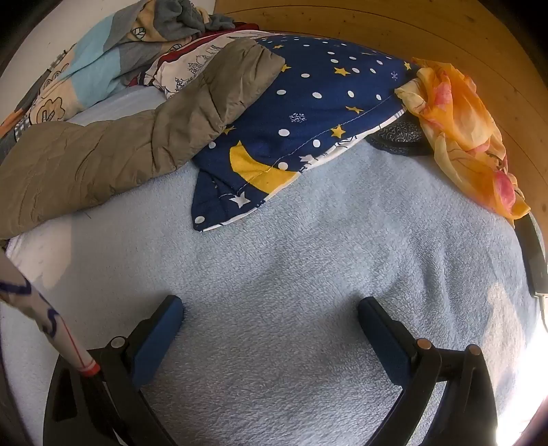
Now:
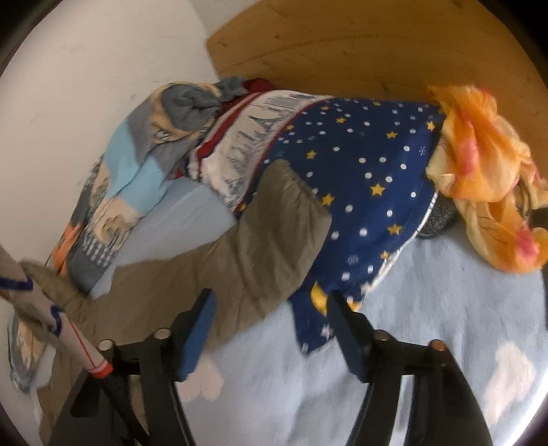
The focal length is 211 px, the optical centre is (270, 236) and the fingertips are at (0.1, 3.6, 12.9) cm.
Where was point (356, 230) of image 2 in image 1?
[309, 92]
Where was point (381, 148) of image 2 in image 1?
[353, 55]
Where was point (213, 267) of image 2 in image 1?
[124, 127]
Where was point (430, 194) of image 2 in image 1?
[397, 107]
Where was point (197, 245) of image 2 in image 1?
[119, 117]
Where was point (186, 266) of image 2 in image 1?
[97, 129]
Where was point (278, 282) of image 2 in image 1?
[191, 124]
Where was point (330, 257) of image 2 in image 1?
[268, 112]
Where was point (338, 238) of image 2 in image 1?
[284, 94]
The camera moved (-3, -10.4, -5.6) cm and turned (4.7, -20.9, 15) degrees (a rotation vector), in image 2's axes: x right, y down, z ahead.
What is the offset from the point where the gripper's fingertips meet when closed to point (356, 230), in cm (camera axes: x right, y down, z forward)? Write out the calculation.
Same point in image 1: (309, 92)
Lens distortion: too large to triangulate
Depth: about 18.5 cm
Right of the camera: about 8.0 cm
Down from the camera: about -0.6 cm
From the fingertips = (right, down, depth) - fingertips = (8.0, -0.6, 18.5) - (0.1, 3.6, 12.9) = (7.9, -4.2, 5.6) cm
Is that point where the fingertips would close? no
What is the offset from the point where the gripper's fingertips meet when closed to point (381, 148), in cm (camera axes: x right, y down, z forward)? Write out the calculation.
Same point in image 1: (353, 55)
Lens distortion: too large to triangulate
Depth: about 18.2 cm
Right of the camera: about 11.4 cm
Down from the camera: about -9.2 cm
From the fingertips = (right, down, depth) - fingertips = (11.4, -9.2, 18.2) - (0.1, 3.6, 12.9) = (11.3, -12.8, 5.3) cm
Is that point where the fingertips would close? no
